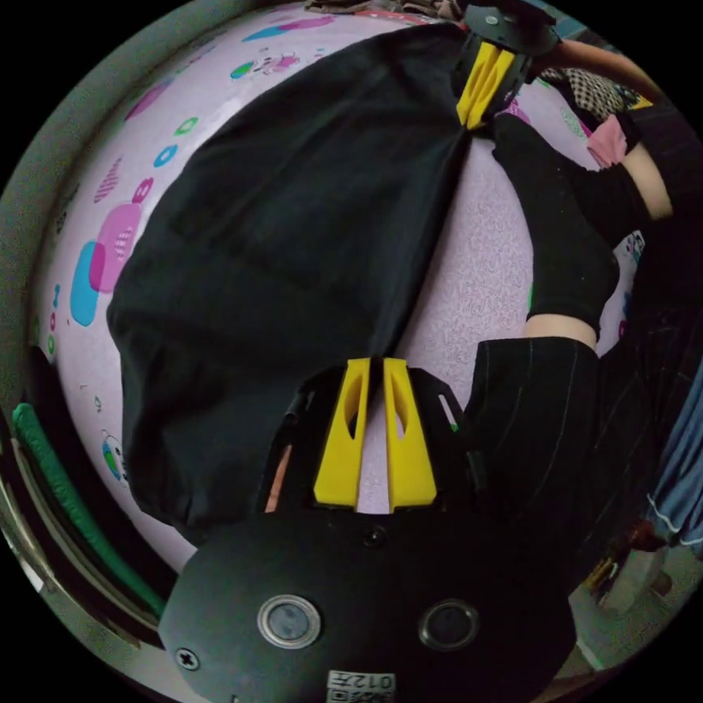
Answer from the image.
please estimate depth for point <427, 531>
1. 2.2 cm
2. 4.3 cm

2.

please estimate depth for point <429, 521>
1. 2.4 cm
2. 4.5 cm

2.

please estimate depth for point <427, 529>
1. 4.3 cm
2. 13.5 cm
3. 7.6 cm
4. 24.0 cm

1.

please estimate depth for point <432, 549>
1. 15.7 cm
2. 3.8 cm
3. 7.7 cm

2.

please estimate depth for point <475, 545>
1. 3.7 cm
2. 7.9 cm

1.

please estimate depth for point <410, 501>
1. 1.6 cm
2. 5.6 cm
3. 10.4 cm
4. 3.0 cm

2.

